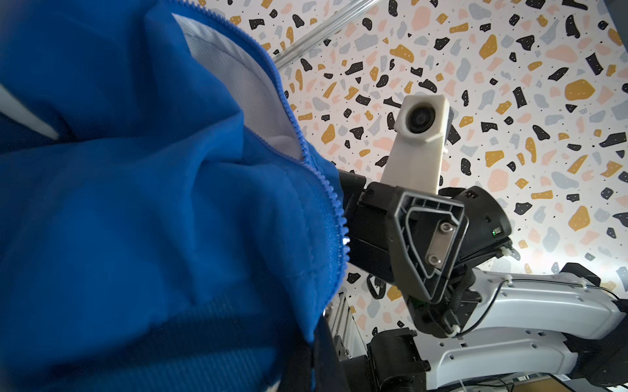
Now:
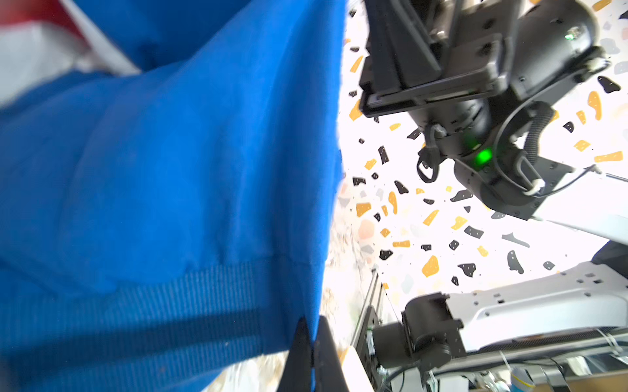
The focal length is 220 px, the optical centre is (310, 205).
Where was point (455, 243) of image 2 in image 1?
hidden
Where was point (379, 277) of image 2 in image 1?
[346, 301]
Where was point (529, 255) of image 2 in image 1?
hidden
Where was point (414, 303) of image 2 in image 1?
[381, 337]
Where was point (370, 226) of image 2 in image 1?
hidden
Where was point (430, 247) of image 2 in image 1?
hidden
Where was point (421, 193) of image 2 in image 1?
hidden
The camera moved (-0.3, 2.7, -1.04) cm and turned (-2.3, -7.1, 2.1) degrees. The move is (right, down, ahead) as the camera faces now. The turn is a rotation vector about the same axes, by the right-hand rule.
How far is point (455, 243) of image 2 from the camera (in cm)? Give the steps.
Same point in image 1: hidden, so can't triangulate
Depth ~ 64.1 cm
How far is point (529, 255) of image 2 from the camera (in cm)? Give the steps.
Same point in image 1: hidden, so can't triangulate
Depth ~ 59.2 cm
